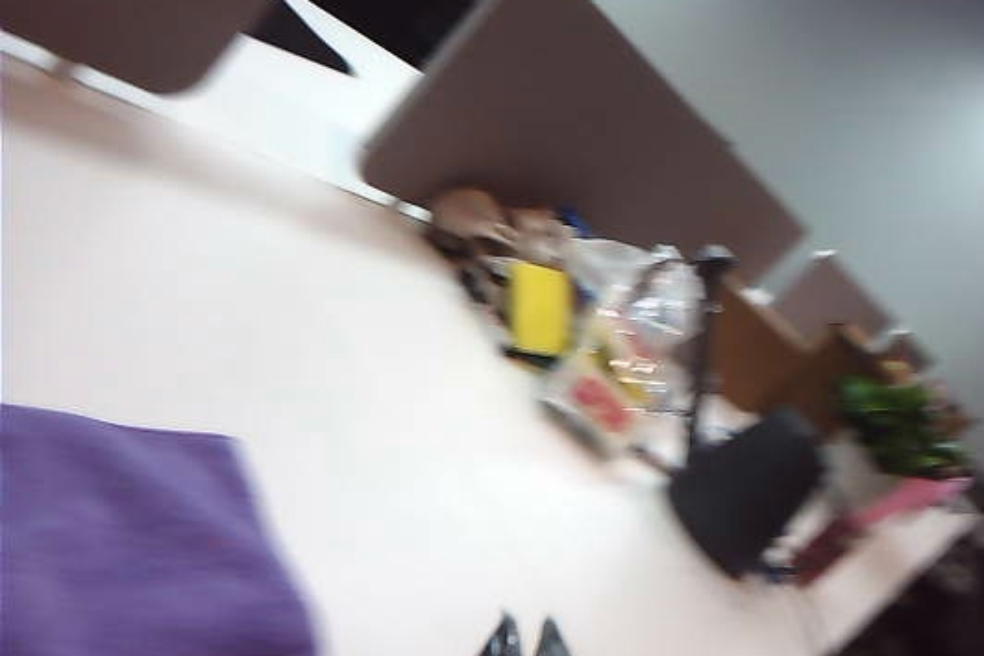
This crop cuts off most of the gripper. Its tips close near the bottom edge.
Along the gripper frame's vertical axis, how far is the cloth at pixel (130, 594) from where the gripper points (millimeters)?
Go 209 mm down.

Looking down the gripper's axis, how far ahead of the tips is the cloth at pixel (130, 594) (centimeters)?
Roughly 20.0 cm.

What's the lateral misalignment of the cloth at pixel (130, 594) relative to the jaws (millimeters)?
Estimate: 203 mm to the left.

